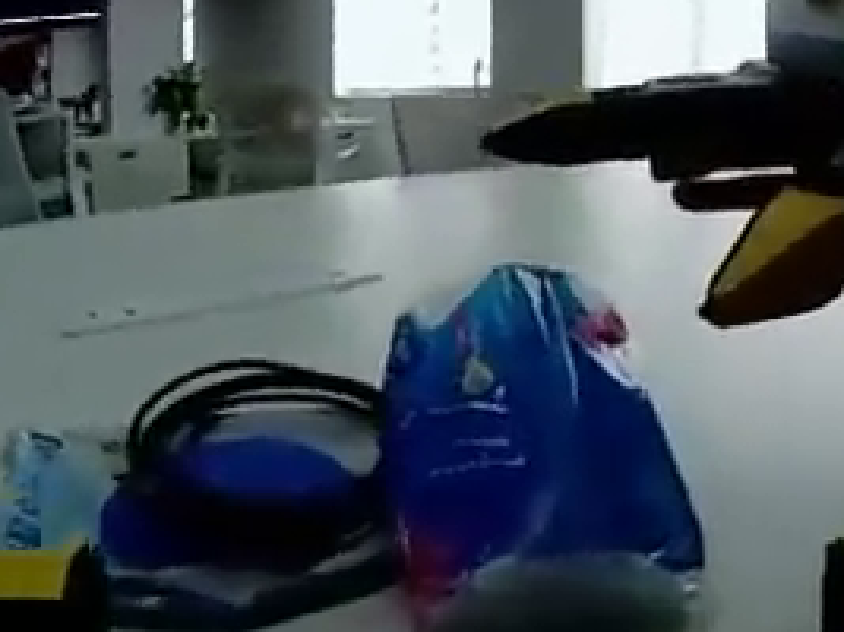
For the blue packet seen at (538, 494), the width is 9.7 centimetres.
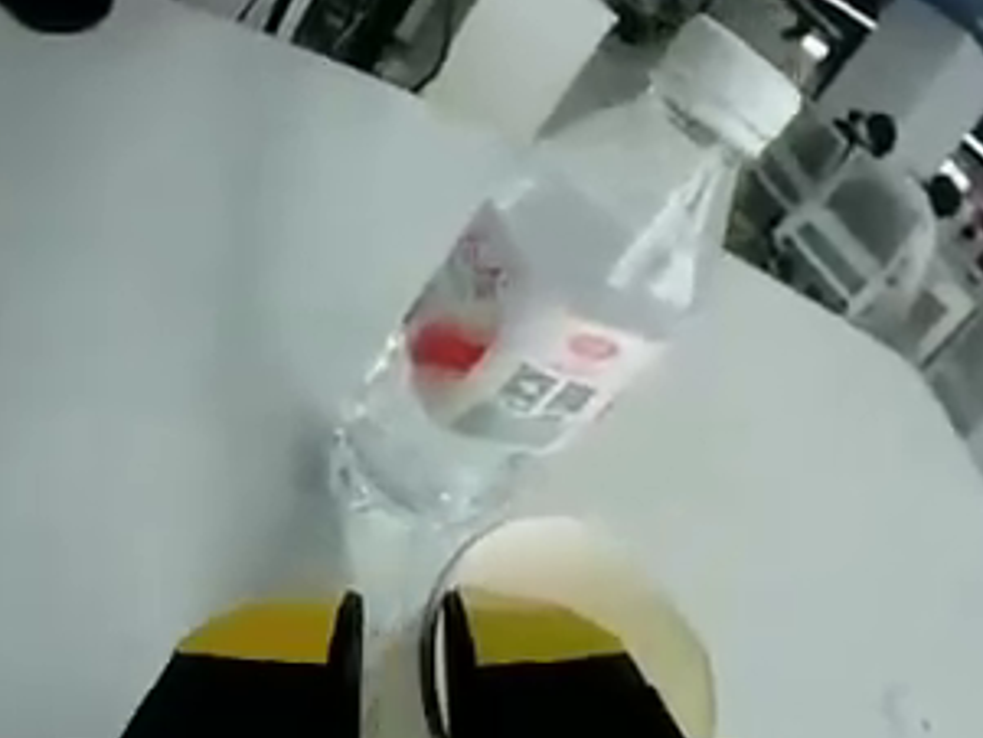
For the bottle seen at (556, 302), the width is 5.5 centimetres.
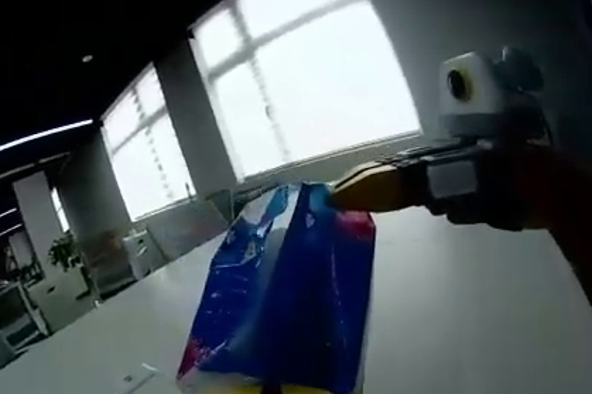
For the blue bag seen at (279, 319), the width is 8.0 centimetres.
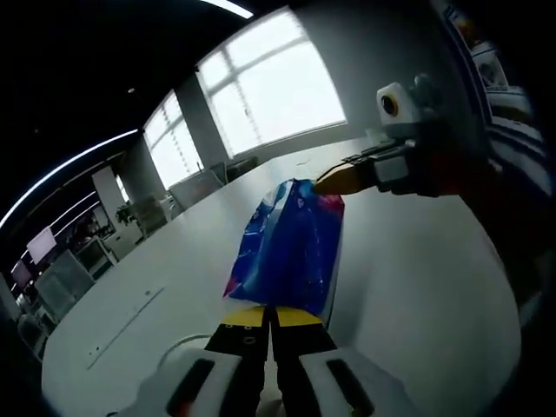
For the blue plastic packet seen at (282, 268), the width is 7.5 centimetres.
